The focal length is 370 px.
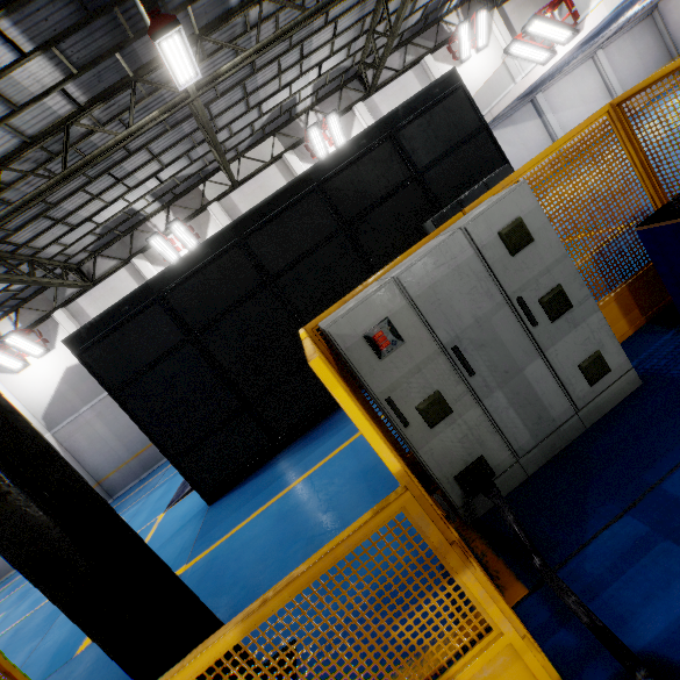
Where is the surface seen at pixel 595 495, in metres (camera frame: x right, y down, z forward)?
(1.95, 1.18, 2.76)

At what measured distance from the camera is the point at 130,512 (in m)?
12.9

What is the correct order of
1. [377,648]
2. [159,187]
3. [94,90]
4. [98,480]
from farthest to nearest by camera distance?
[98,480]
[159,187]
[94,90]
[377,648]

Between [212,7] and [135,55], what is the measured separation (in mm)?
2147

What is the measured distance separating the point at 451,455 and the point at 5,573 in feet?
76.4

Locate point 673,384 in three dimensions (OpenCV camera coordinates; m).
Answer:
(2.93, 0.39, 3.16)

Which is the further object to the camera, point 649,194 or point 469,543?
point 649,194

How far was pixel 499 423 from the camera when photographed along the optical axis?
126 inches

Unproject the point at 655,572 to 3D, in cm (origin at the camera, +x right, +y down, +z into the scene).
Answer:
(186, 137, 213)

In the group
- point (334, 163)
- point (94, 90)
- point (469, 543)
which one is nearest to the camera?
point (469, 543)

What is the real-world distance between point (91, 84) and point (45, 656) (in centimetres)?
1173

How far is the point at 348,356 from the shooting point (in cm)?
297

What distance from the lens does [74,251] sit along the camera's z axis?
15348 millimetres

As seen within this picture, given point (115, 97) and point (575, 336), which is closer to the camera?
point (575, 336)

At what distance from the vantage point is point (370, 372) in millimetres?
3006

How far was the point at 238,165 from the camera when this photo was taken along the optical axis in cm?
1684

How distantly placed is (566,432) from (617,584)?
134 cm

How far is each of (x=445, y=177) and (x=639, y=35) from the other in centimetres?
2066

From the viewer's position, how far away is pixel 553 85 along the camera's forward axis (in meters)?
18.3

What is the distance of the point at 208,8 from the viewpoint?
8.88 metres

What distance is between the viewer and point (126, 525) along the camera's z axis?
2.90 meters

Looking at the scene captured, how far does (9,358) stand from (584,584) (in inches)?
803

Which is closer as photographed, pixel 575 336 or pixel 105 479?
pixel 575 336
